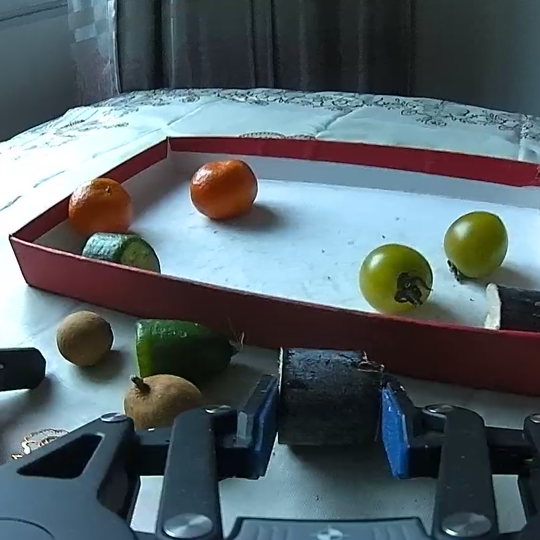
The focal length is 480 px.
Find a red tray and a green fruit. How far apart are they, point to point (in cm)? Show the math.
Red tray: at (270, 276), depth: about 25.9 cm
Green fruit: at (478, 238), depth: about 23.8 cm
Gap in the image plane: about 11.1 cm
Depth gap = 25.9 - 23.8 = 2.1 cm
Straight-line distance = sqrt(gap in the image plane^2 + depth gap^2) = sqrt(11.1^2 + 2.1^2) = 11.3 cm
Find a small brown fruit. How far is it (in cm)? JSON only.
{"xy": [84, 336], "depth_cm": 19.1}
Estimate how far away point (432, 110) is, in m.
0.581
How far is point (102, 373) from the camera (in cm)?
19.3
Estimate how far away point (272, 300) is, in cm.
18.4
